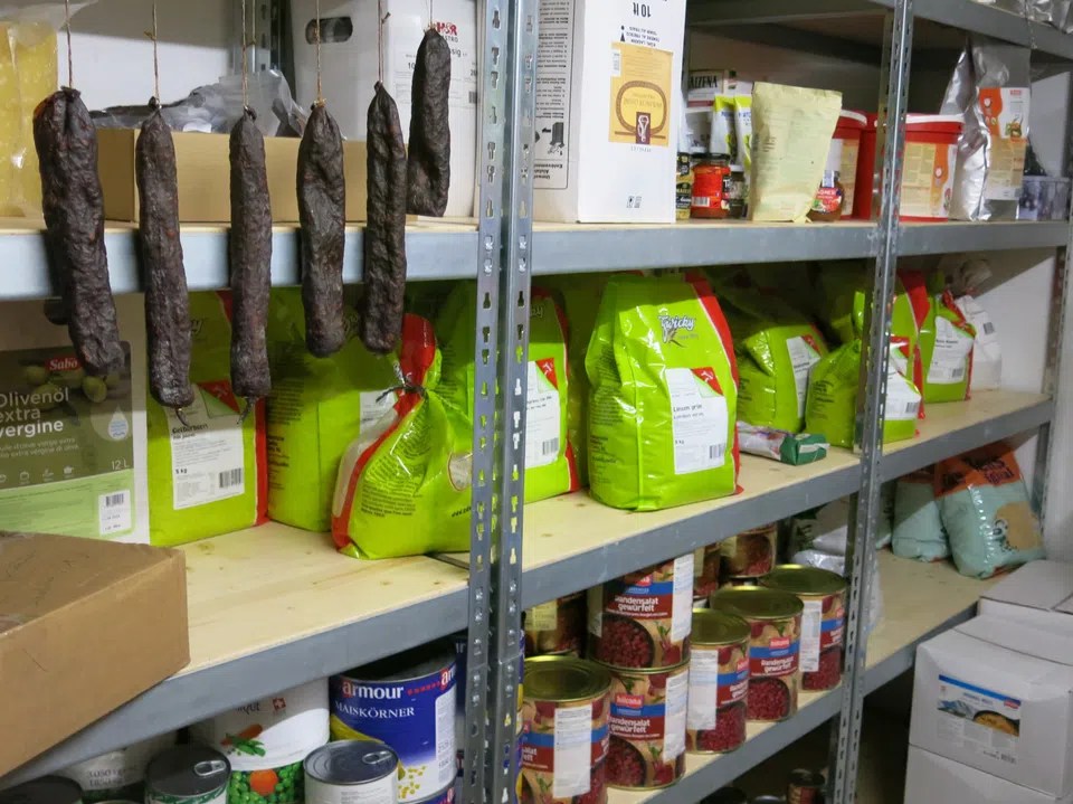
> whats closer to the camera the hanging dried sausage at (163, 265) or the green plastic food bag at (206, 444)
the hanging dried sausage
> Does the green bag with red label at (661, 396) stretch wider than 10 cm?
yes
> Please tell me how long the green plastic food bag at (206, 444) is. (Unit: cm)
roughly 30 cm
> Work out how long the hanging dried sausage at (163, 265) is. (Unit: cm)
roughly 28 cm
